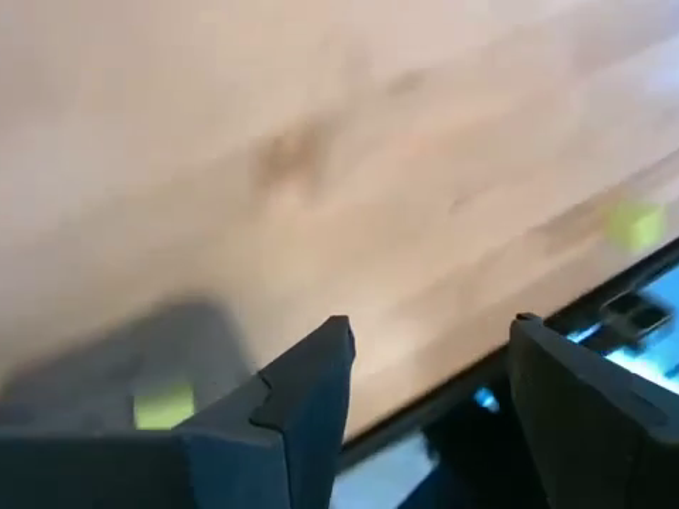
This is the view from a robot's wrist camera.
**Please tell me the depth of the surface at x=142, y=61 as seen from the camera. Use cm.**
21.3

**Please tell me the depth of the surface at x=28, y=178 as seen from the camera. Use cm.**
21.4

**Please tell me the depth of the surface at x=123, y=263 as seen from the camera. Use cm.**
24.3

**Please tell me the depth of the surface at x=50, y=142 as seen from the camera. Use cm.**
21.1

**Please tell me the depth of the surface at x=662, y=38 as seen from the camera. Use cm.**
32.8

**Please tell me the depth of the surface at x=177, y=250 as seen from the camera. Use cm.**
25.1

